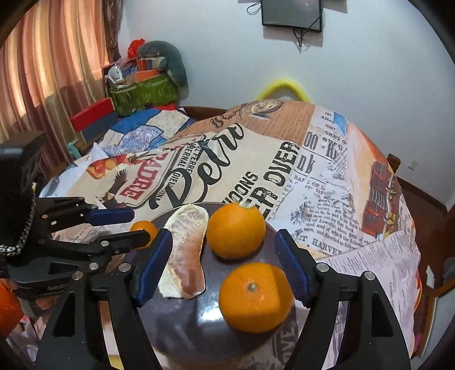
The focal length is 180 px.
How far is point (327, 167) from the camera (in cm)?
31.8
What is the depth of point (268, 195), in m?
0.278
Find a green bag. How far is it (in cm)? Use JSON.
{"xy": [142, 93], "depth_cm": 117.6}
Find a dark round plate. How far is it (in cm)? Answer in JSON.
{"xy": [177, 321], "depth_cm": 14.1}
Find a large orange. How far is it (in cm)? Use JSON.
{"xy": [235, 229], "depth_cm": 17.0}
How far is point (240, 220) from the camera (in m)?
0.172
